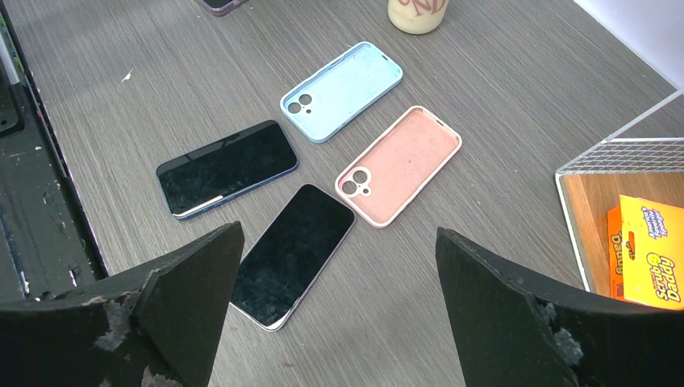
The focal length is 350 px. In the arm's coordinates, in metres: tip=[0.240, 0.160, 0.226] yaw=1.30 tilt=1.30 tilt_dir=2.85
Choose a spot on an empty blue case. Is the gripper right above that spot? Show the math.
Empty blue case: pixel (342, 90)
Going straight down, the gripper lands at: (330, 298)
Offset right in the image ≈ 0.010 m
Offset up in the image ≈ 0.247 m
Image right, in the arm's axes = (cos(yaw), sin(yaw)) = (cos(1.30), sin(1.30)) = (0.267, 0.964)
Image up, in the arm's axes = (-sin(yaw), cos(yaw)) = (-0.964, 0.267)
Move = offset right · image right + offset up · image up = 0.010 · (0.267, 0.964) + 0.247 · (-0.964, 0.267) = (-0.235, 0.076) m
Goal = tip + move = (0.240, 0.160) + (-0.235, 0.076) = (0.005, 0.236) m
Length of the move = √((-0.235)² + 0.076²) = 0.247 m
Lined up (within 0.02 m)? 0.247 ≥ 0.02, so no
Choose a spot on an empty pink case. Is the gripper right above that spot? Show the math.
Empty pink case: pixel (398, 165)
Going straight down, the gripper lands at: (330, 298)
Offset right in the image ≈ 0.075 m
Offset up in the image ≈ 0.145 m
Image right, in the arm's axes = (cos(yaw), sin(yaw)) = (cos(1.30), sin(1.30)) = (0.267, 0.964)
Image up, in the arm's axes = (-sin(yaw), cos(yaw)) = (-0.964, 0.267)
Move = offset right · image right + offset up · image up = 0.075 · (0.267, 0.964) + 0.145 · (-0.964, 0.267) = (-0.120, 0.111) m
Goal = tip + move = (0.240, 0.160) + (-0.120, 0.111) = (0.120, 0.271) m
Length of the move = √((-0.120)² + 0.111²) = 0.163 m
Lined up (within 0.02 m)? 0.163 ≥ 0.02, so no
